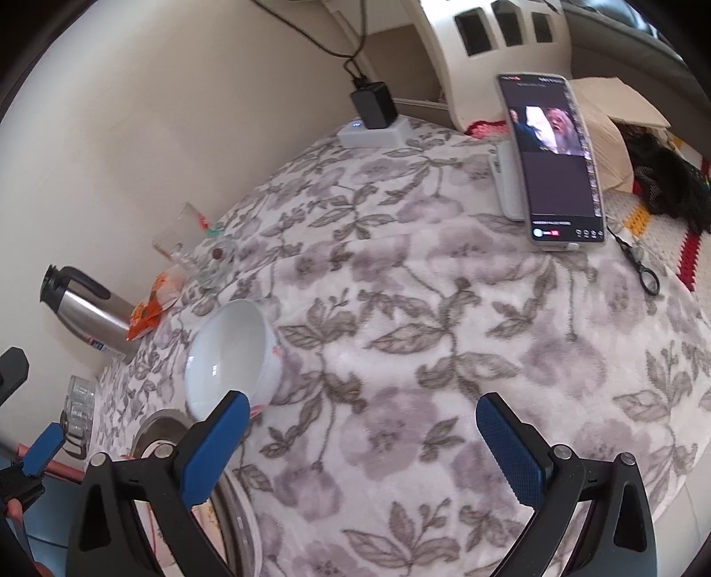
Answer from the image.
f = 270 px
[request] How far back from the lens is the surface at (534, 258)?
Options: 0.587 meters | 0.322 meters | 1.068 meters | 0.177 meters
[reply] 0.177 meters
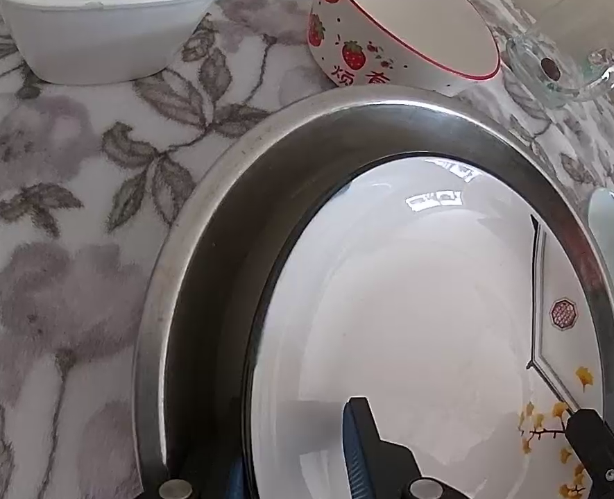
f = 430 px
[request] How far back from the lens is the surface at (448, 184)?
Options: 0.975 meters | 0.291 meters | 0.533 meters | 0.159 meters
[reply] 0.159 meters
